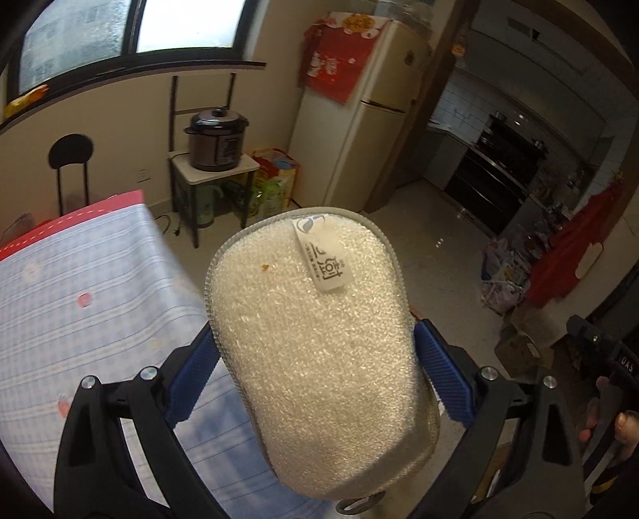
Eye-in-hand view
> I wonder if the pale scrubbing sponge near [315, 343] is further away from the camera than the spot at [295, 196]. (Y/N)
N.
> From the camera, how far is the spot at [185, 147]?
About 113.2 cm.
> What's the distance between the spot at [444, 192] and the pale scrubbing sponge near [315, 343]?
About 316.8 cm.
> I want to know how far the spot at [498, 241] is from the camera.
About 199.9 cm.
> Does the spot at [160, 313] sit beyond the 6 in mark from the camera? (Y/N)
Y.
